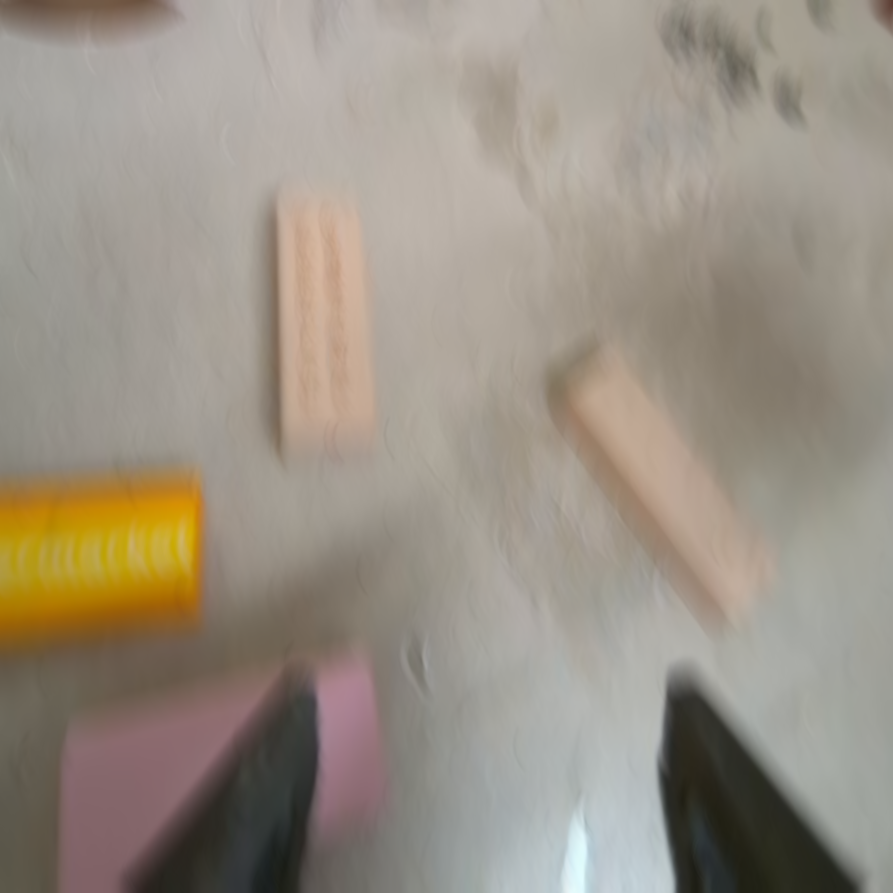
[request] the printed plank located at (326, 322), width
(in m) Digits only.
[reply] 0.025
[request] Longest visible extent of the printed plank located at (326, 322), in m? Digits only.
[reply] 0.075
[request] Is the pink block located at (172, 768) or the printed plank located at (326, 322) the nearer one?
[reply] pink block
